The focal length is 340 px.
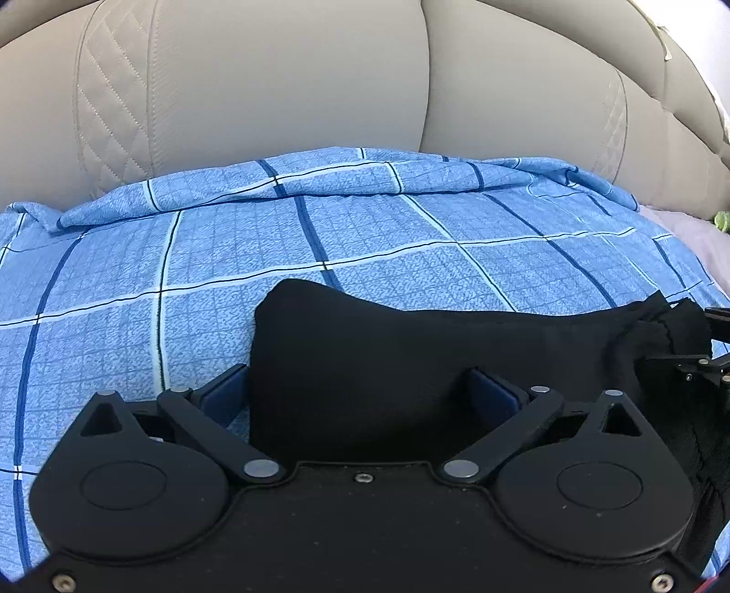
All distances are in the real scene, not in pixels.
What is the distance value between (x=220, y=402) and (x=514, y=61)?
0.463 metres

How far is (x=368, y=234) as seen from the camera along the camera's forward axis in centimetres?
24.8

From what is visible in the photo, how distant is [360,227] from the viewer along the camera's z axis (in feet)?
0.833

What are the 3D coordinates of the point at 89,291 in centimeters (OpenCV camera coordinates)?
(-18.5, 0.0, 17.5)

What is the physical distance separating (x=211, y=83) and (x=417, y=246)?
23.2 centimetres

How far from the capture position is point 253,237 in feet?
0.754

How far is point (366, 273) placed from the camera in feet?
0.707

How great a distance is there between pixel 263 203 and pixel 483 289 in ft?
0.608

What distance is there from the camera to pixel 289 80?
270 millimetres

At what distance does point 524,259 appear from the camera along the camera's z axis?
25.2 centimetres

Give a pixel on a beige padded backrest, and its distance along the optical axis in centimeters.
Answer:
[273, 91], 27.0 centimeters

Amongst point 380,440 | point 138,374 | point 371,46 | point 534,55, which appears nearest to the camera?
point 380,440

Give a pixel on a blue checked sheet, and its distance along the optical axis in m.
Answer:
(205,255), 0.211 m

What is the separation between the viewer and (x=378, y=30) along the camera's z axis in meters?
0.281

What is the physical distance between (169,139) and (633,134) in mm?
693

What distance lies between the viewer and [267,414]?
0.393 feet

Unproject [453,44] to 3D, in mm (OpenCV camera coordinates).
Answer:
(103, -290, 315)

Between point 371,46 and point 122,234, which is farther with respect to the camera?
point 371,46

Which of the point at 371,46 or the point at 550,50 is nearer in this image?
the point at 371,46

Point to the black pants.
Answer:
(388,356)
